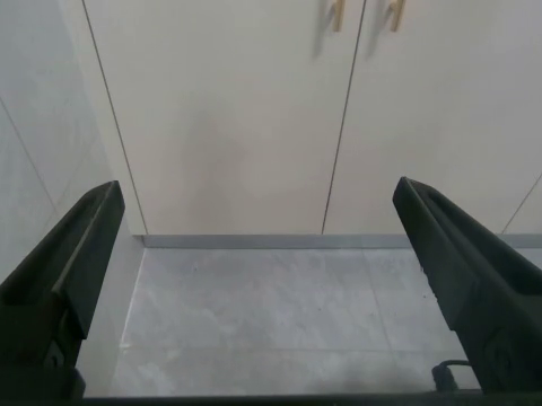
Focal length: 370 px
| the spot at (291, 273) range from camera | 92 centimeters |
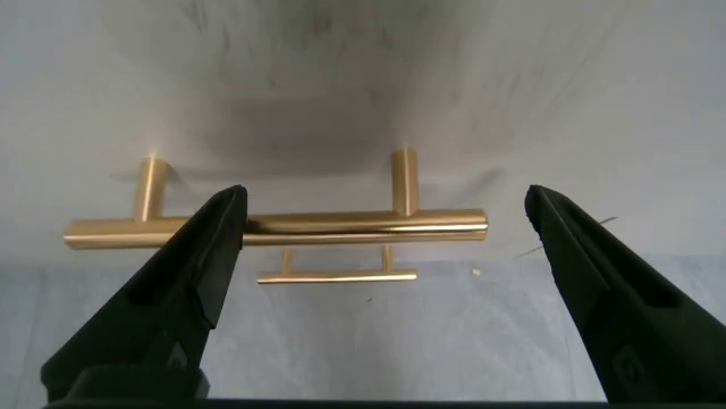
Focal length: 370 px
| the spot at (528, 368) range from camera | 51 centimeters |
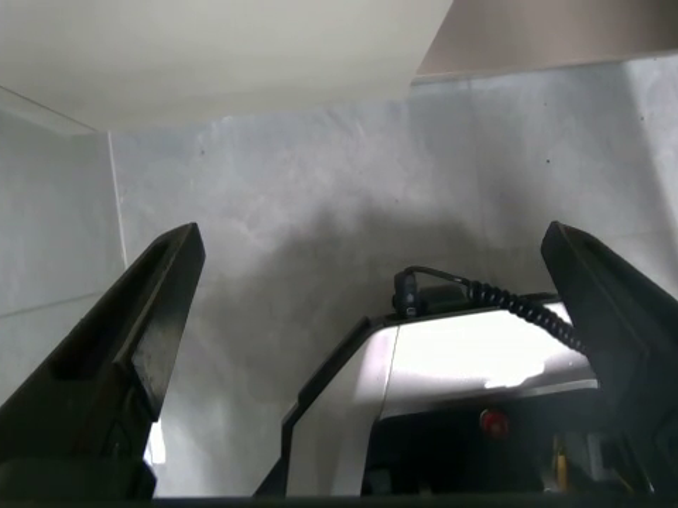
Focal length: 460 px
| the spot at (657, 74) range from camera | 72 centimeters |
